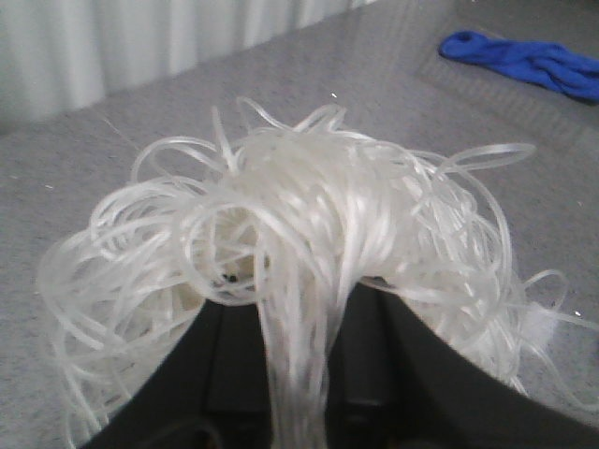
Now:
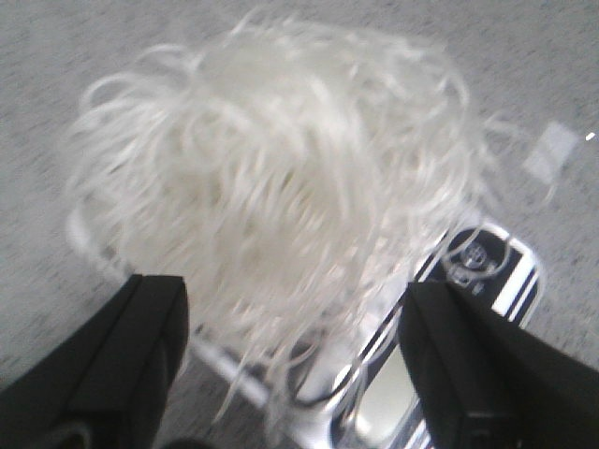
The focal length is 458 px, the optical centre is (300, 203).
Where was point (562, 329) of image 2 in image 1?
out of view
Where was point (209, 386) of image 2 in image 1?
out of view
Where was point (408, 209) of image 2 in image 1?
hidden
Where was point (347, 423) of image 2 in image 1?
out of view
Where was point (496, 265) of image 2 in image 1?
hidden
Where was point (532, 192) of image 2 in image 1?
hidden
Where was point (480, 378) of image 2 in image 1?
on the gripper
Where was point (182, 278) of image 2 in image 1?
on the gripper
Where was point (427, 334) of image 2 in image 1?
on the gripper
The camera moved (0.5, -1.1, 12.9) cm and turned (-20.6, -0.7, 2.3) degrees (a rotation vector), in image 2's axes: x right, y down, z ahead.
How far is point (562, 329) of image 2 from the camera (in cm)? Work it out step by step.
Same point in image 1: out of view, so can't triangulate
Depth: about 24.7 cm
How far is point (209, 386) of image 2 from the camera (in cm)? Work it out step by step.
Same point in image 1: out of view, so can't triangulate
Depth: about 21.5 cm
